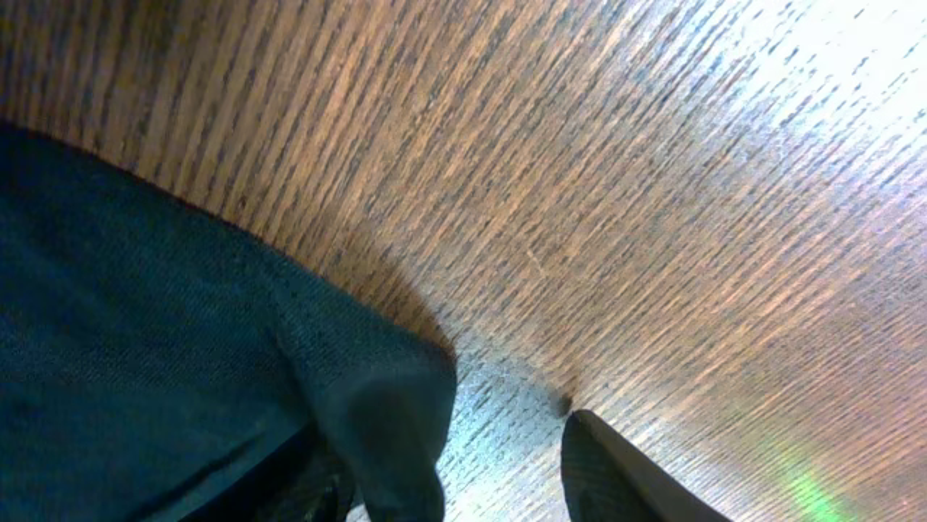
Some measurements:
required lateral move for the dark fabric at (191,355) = left
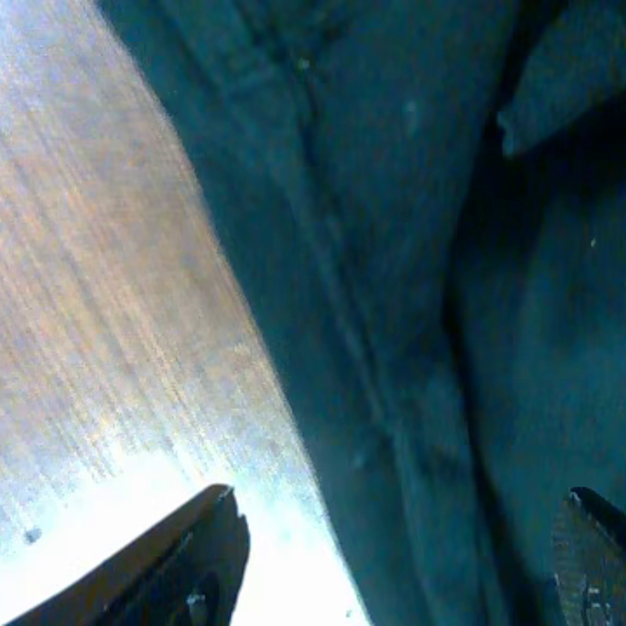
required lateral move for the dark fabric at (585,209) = right
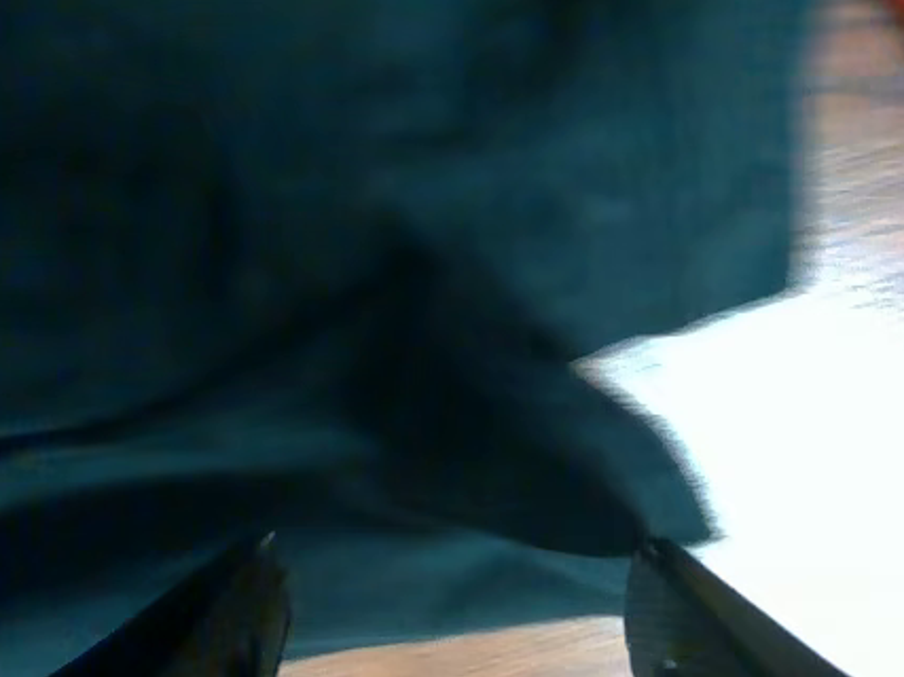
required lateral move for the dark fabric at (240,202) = left
